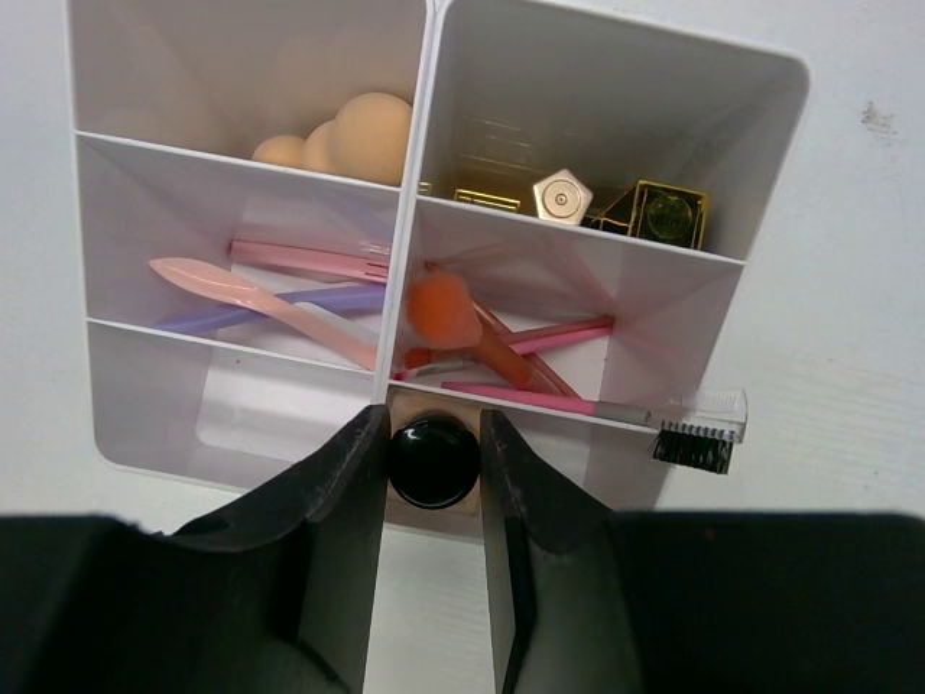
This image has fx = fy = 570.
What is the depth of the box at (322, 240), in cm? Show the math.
Physical span ≈ 18.9 cm
Edge pixels: (83, 229), (746, 262)
Span in the image = sqrt((746 - 83)^2 + (262 - 229)^2) = 664 px
Depth = focal length * physical span / span in the image = 570 * 18.9 / 664 = 16.2 cm
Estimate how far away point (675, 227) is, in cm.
16.7
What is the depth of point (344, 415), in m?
0.257
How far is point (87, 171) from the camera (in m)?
0.160
